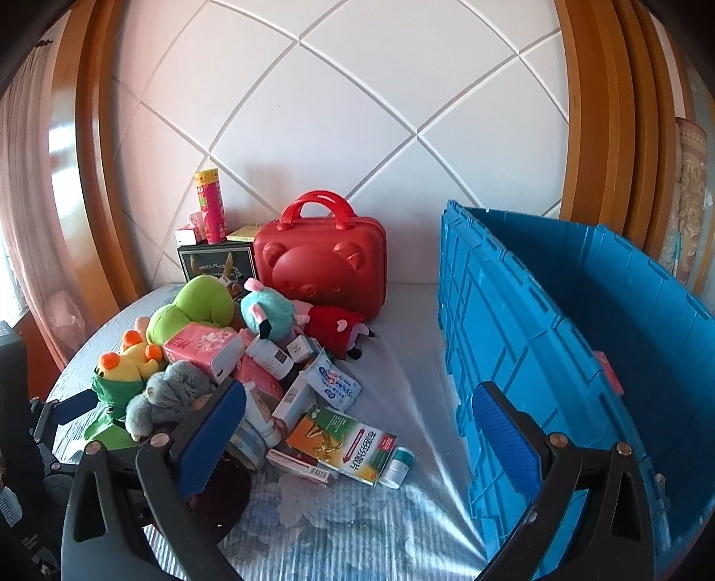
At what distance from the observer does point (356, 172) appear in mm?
667

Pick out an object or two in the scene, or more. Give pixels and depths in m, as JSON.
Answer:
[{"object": "pink tube", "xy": [212, 207], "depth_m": 0.628}, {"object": "red bear suitcase", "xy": [321, 263], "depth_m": 0.556}, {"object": "blue crate", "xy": [558, 339], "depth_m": 0.151}, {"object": "black box", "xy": [215, 263], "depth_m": 0.698}, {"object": "medicine box", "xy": [343, 444], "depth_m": 0.360}, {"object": "small white bottle", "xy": [397, 466], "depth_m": 0.332}]

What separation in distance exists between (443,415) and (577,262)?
467mm

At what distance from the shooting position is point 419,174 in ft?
2.149

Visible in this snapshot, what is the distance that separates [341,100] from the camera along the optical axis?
1.843ft

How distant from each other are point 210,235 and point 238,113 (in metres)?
0.360

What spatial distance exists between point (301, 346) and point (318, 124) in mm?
557

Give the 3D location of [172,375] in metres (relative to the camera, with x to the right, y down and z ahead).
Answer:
(-0.265, 0.105, 0.322)

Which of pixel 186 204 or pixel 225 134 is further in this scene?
pixel 186 204

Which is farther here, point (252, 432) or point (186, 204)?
point (186, 204)

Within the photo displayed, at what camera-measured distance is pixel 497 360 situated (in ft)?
0.752

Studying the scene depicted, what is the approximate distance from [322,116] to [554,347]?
0.710 metres

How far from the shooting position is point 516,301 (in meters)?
0.208

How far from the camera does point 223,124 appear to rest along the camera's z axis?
0.599m

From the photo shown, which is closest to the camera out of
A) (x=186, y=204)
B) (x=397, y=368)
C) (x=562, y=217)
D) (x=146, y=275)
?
(x=397, y=368)

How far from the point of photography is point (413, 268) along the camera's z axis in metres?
0.802

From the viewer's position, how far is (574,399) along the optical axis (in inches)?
4.61

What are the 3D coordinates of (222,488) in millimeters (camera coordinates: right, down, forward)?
(-183, 253, 279)
